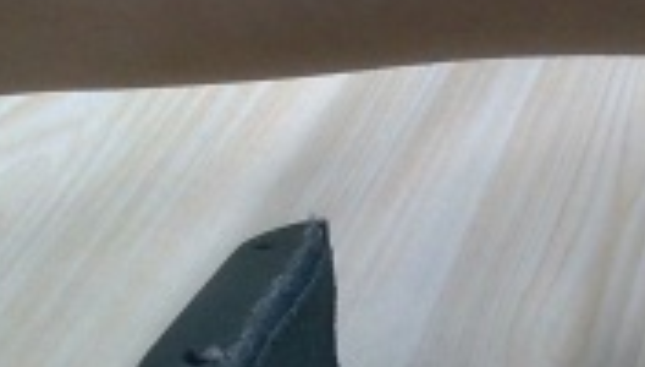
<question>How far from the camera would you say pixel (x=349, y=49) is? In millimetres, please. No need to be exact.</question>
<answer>121</answer>
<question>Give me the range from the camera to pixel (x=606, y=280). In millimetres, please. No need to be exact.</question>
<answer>195</answer>
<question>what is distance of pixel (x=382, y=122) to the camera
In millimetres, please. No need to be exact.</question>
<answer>247</answer>
